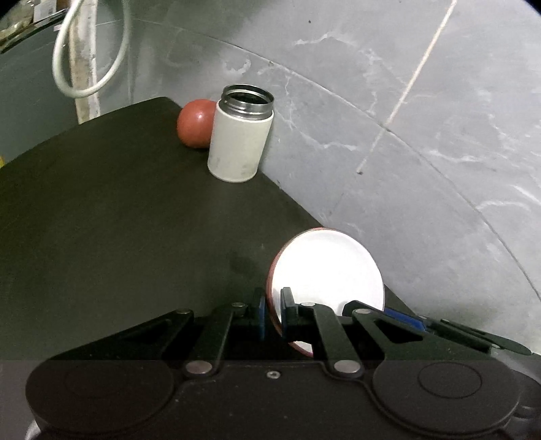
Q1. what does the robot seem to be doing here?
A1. it seems to be reaching for or handling the round white item with the reddish rim on the dark surface.

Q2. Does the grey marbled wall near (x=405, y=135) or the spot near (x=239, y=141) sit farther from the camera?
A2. the spot near (x=239, y=141)

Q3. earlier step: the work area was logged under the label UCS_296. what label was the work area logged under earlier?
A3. the work area was logged under the label UCS_296.

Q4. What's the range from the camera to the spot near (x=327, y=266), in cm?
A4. about 17.5 cm

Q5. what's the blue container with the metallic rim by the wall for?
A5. it's white, not blue; its use isn't clear

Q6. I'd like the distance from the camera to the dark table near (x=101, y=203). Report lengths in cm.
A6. about 24.0 cm

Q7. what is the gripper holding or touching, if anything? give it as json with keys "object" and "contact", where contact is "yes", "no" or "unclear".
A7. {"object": "round white item with a reddish rim", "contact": "unclear"}

